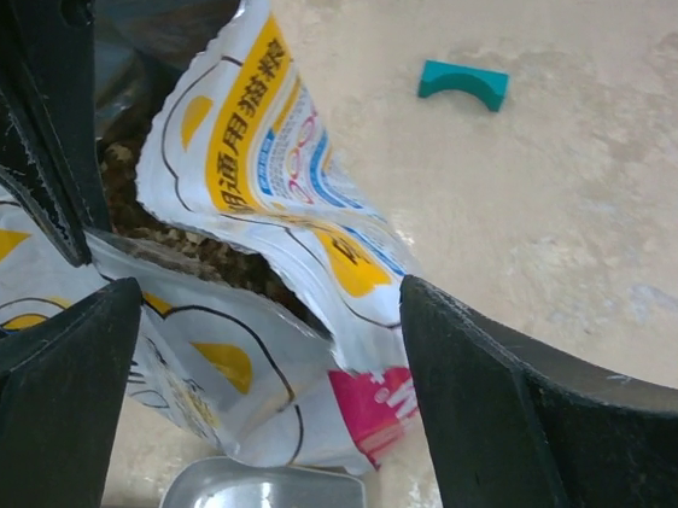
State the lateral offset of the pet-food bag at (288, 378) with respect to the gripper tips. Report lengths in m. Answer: right by 0.007 m
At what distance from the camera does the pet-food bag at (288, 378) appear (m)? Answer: 0.160 m
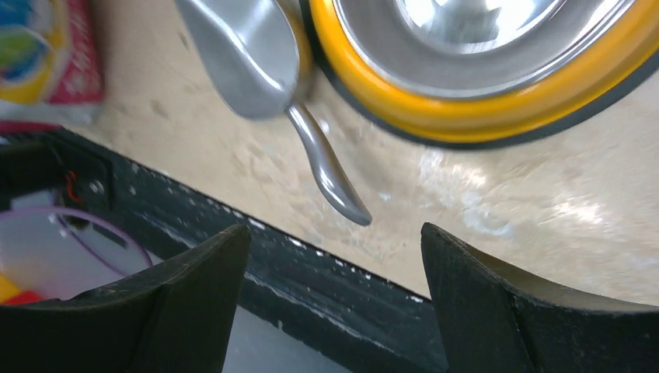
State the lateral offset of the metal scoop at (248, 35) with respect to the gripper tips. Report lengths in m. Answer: left by 0.065 m
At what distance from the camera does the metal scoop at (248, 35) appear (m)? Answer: 0.257 m
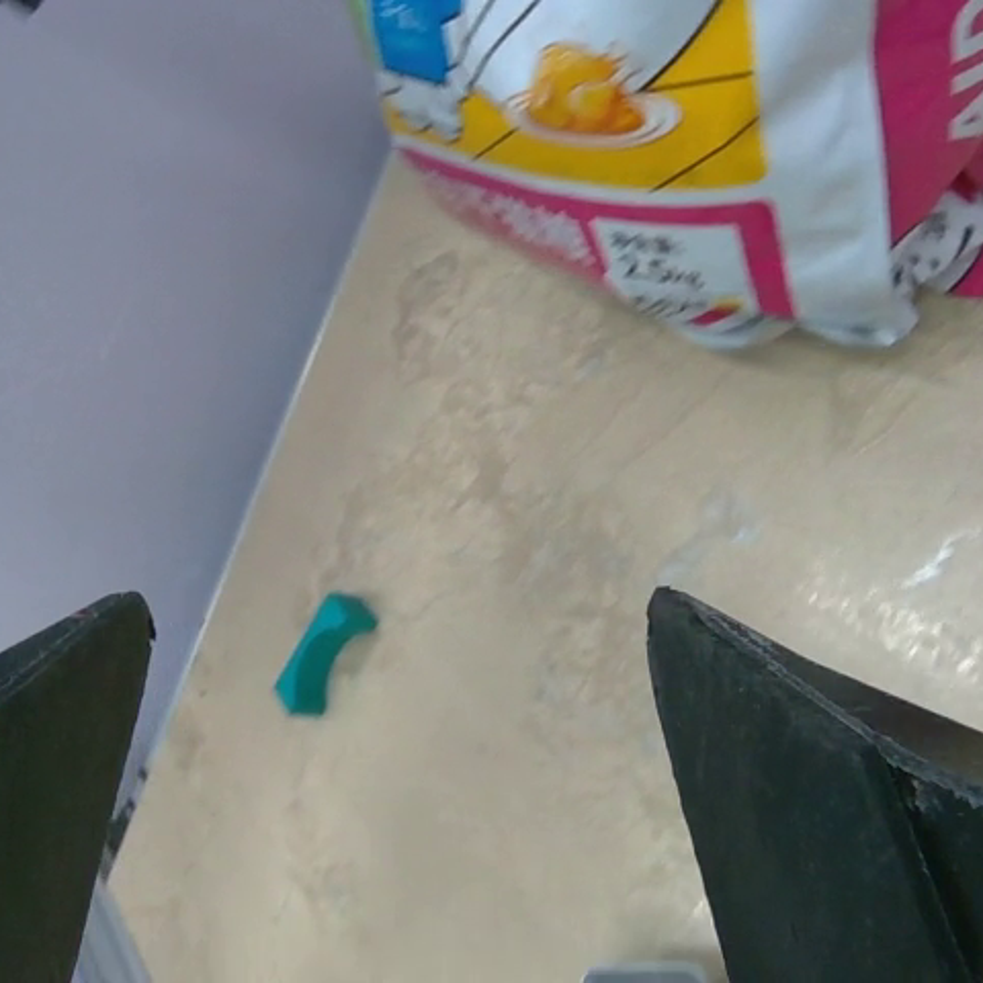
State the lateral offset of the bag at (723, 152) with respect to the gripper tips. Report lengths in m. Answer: right by 0.099 m
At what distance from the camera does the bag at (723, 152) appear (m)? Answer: 0.263 m
